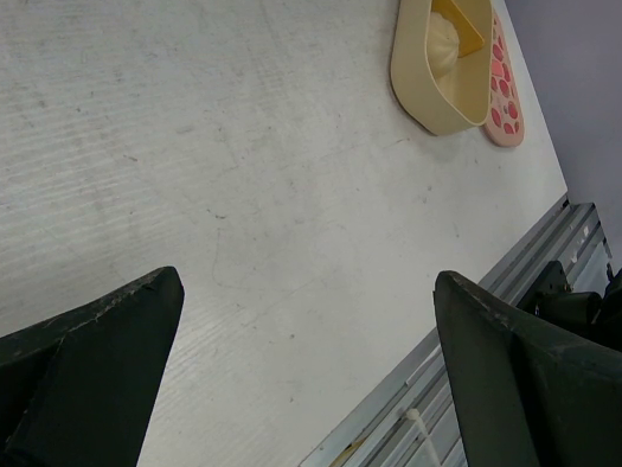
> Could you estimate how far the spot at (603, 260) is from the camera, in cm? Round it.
70
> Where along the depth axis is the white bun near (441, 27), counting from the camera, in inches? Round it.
16
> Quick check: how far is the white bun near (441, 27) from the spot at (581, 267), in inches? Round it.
16
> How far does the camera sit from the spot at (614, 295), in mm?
423
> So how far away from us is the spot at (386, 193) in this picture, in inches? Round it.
15
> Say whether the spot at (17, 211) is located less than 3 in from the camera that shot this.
No.
